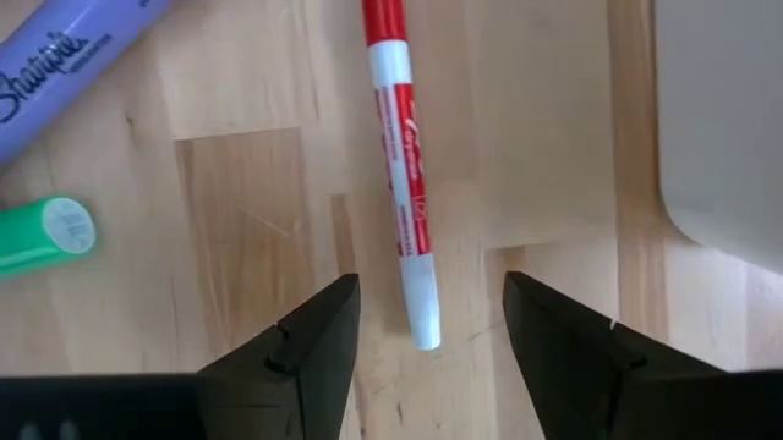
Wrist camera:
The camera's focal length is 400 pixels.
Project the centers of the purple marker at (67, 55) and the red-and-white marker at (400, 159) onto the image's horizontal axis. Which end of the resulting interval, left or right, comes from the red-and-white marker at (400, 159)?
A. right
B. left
A
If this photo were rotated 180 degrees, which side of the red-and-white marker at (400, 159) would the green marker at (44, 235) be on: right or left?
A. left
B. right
B
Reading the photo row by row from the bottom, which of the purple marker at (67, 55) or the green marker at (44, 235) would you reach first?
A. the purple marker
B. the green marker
B
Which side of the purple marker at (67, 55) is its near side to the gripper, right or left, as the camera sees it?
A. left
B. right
B
